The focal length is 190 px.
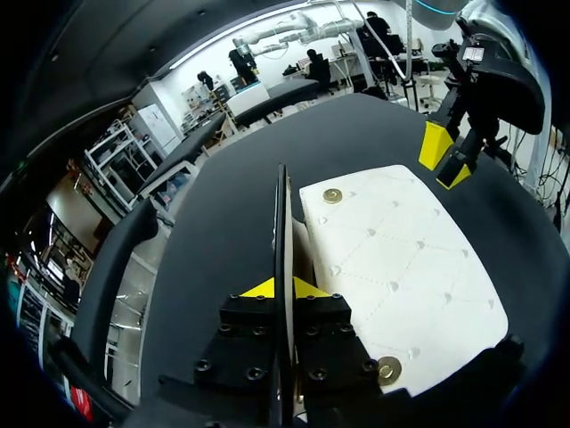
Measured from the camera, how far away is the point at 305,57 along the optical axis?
3671 mm

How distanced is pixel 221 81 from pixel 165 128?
1909mm

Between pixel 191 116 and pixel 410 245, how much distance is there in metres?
5.700

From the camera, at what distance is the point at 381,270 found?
0.361 feet

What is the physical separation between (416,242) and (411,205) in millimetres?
39

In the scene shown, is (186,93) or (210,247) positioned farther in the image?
(186,93)

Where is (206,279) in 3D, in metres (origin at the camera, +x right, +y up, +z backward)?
(-0.124, -0.106, -0.266)

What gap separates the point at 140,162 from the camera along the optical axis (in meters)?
2.903

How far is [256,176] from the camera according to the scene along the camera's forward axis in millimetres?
424

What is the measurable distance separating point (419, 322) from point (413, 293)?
0.78 inches

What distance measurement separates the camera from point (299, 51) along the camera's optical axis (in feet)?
11.643

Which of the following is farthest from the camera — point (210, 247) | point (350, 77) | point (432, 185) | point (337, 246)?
point (350, 77)

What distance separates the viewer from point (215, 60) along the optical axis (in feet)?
11.617

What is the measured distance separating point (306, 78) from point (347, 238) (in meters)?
4.795

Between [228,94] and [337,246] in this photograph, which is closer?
[337,246]

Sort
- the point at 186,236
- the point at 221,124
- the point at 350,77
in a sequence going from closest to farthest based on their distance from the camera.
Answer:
the point at 186,236
the point at 221,124
the point at 350,77

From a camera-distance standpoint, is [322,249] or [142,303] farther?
[142,303]

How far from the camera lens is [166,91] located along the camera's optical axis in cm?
380.8

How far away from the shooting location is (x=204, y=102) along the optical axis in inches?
166.70

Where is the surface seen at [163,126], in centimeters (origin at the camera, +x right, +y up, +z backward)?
(-295.6, 209.2, -355.0)

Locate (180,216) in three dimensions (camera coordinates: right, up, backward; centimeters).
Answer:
(-29.3, -1.2, -47.2)

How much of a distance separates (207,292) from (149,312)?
0.174 meters

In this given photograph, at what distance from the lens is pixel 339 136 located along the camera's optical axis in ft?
1.305
